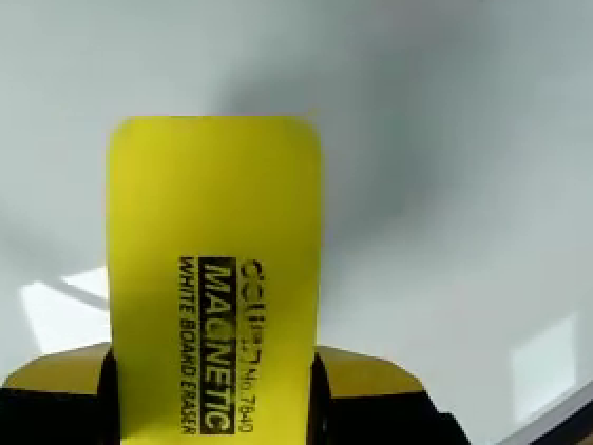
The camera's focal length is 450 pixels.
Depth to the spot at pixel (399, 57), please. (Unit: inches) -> Approx. 8.0in
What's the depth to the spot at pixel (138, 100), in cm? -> Approx. 18.3cm
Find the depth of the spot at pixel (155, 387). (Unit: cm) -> Approx. 9.0cm
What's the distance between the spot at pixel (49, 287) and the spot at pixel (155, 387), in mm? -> Approx. 125mm
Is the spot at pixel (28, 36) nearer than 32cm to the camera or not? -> Yes
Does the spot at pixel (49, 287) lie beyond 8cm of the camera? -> Yes
